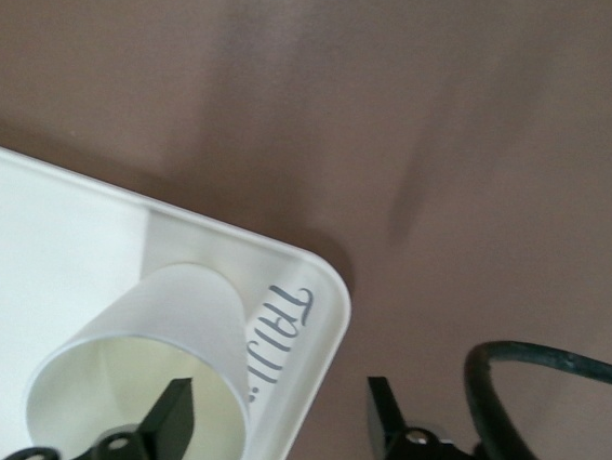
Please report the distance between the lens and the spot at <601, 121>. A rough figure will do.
0.20 m.
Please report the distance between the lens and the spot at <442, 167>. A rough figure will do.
0.21 m.
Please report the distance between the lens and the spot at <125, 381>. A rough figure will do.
0.18 m.
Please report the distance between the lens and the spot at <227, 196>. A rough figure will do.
0.21 m.
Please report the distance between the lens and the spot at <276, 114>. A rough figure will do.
0.19 m.
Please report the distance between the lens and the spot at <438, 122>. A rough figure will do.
0.20 m.
